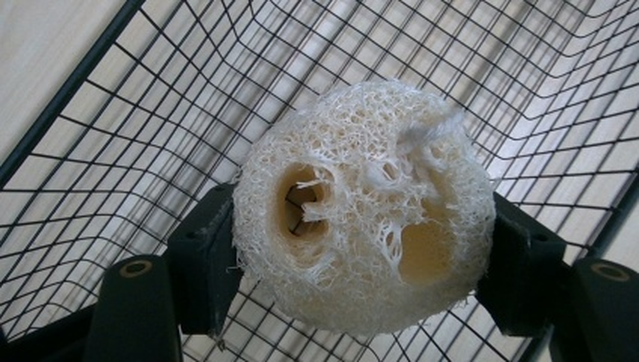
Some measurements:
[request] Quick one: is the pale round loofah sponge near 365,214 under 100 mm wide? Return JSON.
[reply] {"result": true}
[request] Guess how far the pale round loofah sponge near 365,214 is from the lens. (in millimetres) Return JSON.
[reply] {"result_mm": 74}
